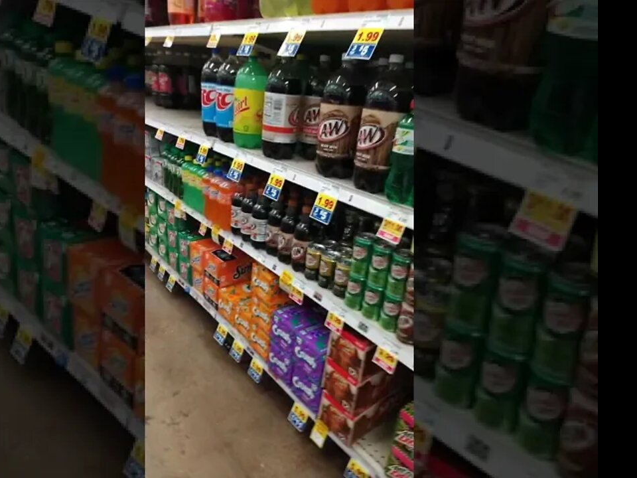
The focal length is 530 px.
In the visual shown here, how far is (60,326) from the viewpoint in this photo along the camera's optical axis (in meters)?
0.91

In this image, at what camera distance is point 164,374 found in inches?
95.2

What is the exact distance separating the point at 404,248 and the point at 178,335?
1.55m

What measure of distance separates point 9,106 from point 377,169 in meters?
1.06

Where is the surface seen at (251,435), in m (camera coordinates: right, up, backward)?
(-0.27, -0.79, -2.10)

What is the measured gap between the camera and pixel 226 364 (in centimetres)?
255

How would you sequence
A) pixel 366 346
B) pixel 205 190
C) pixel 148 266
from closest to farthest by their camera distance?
pixel 366 346 < pixel 205 190 < pixel 148 266

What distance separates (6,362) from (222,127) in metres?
1.71

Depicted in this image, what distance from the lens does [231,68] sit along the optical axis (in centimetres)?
231

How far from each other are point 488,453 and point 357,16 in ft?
3.98

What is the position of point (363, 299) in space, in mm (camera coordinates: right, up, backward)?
(150, -205, -1790)

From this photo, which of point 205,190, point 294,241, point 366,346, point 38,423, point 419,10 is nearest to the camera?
point 419,10

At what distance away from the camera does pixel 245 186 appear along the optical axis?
240 cm

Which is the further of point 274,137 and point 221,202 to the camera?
point 221,202

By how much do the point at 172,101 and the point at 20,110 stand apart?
7.85ft

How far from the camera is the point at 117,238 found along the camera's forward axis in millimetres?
926

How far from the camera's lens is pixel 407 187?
155 cm

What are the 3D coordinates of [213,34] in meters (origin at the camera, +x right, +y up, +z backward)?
(-0.43, 0.85, -2.15)

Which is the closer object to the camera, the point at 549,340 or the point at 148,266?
the point at 549,340

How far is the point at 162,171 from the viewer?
2.98 metres

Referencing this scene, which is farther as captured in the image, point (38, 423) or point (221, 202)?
point (221, 202)

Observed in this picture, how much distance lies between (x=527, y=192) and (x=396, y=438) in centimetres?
127

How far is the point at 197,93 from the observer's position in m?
3.14
